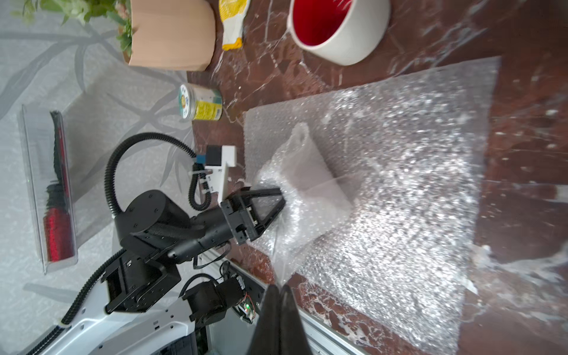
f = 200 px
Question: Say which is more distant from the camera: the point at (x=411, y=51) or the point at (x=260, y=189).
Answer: The point at (x=260, y=189).

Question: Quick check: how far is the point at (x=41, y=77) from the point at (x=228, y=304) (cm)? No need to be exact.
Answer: 72cm.

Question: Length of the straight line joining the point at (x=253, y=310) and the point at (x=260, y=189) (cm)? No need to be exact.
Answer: 37cm.

